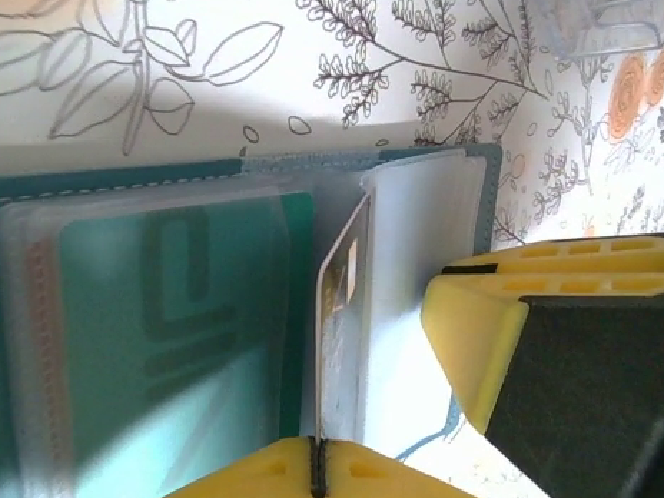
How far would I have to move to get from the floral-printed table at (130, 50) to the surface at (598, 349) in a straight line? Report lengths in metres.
0.106 metres
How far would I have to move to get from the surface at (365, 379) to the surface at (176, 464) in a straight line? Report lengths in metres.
0.061 metres
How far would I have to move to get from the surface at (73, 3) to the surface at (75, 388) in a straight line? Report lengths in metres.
0.060 metres
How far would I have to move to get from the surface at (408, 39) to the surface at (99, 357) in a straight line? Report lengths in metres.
0.104 metres
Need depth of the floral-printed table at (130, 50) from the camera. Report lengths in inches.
3.6 inches
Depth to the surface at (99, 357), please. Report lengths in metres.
0.088 metres
